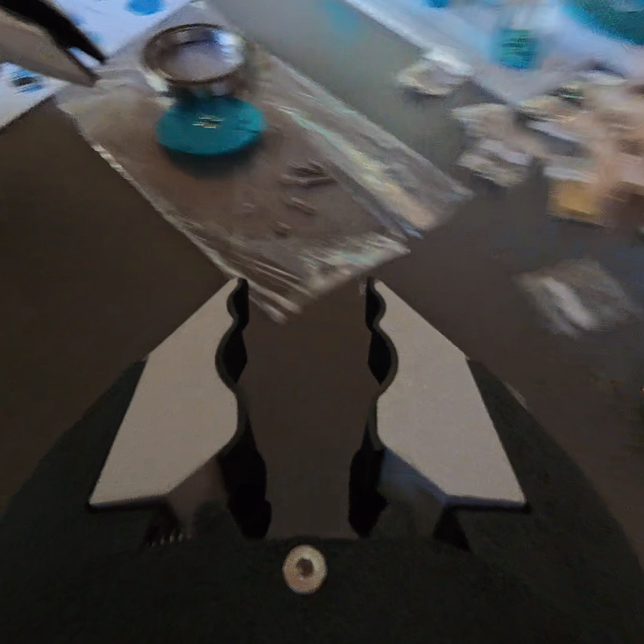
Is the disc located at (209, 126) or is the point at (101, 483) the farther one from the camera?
The disc located at (209, 126).
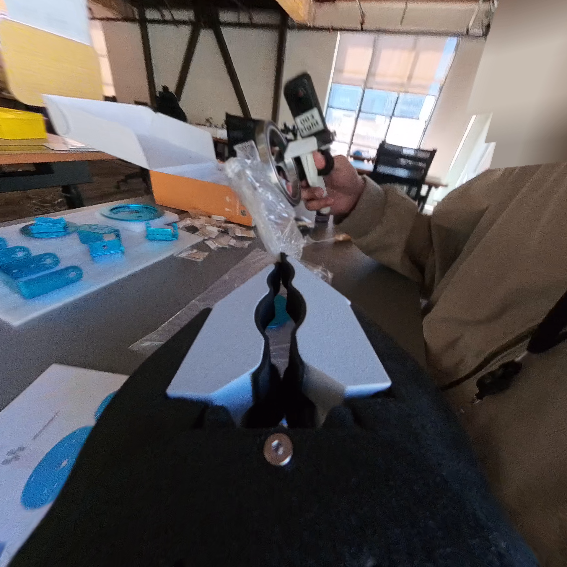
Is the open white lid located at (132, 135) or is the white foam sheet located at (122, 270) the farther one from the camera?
The open white lid.
